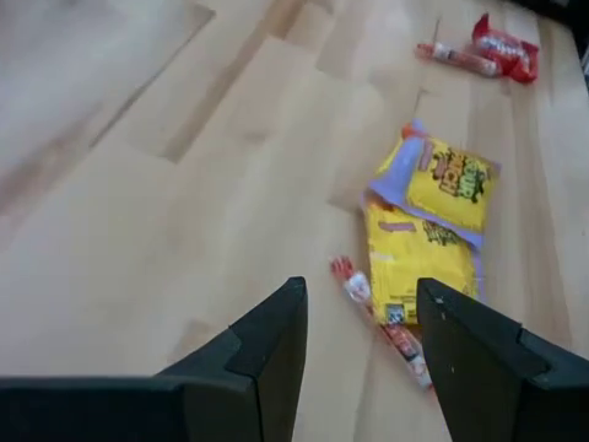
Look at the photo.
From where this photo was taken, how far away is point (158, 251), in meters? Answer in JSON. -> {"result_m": 0.200}
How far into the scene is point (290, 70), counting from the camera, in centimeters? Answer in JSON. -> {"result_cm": 30.1}
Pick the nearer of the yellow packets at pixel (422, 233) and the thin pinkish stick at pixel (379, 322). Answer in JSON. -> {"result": "thin pinkish stick"}
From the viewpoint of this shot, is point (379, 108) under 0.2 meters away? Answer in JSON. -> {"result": false}
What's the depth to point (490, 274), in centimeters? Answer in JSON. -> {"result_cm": 23.6}
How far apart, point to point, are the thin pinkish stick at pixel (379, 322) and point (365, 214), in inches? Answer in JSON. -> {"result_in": 2.6}
